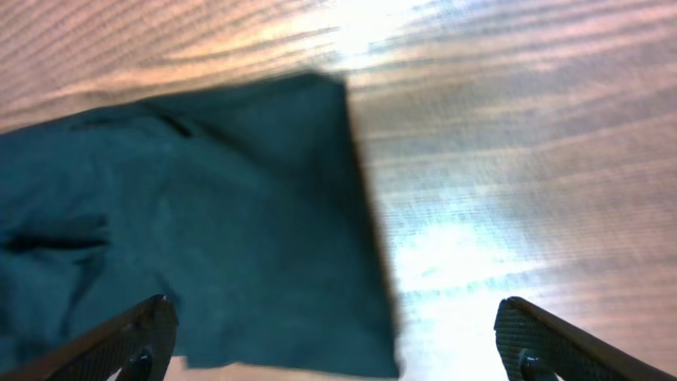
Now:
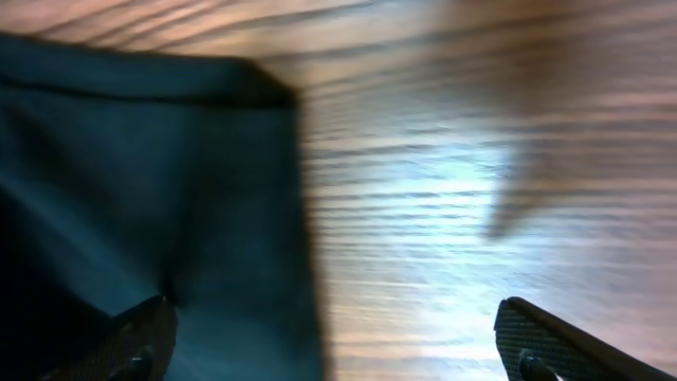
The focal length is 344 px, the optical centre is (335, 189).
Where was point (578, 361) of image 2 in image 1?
on the gripper
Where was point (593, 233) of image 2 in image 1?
[494, 184]
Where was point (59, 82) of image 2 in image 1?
[203, 103]
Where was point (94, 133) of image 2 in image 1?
[217, 132]
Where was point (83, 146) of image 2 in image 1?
[207, 140]
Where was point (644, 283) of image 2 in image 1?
[525, 214]
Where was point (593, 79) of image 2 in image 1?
[478, 102]
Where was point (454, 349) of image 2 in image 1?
[428, 283]
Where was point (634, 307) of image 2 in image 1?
[524, 232]
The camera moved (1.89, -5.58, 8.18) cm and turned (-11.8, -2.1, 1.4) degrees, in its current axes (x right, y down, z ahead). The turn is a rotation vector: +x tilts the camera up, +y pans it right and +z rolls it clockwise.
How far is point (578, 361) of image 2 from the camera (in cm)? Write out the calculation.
In image 1: it moves with the camera, so can't triangulate
Depth by eye ≈ 6.4 cm
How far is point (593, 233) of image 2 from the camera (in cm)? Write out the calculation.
In image 1: (494, 184)
Lens distortion: small
With the camera's turn undone = (494, 184) rotated by (11.8, 2.1, -1.4) degrees = (513, 107)
Disparity in y = 107 − 233 = -126 px
Pixels from centre = 107 − 189 = -82 px
Depth = (focal length × move down − pixels from centre × move ahead) ÷ disparity = (344 × (-5.58) − (-82) × 8.18) ÷ (-126) = (-1919.52 − (-670.76)) ÷ (-126) = -1248.76 ÷ (-126) = 9.9 cm
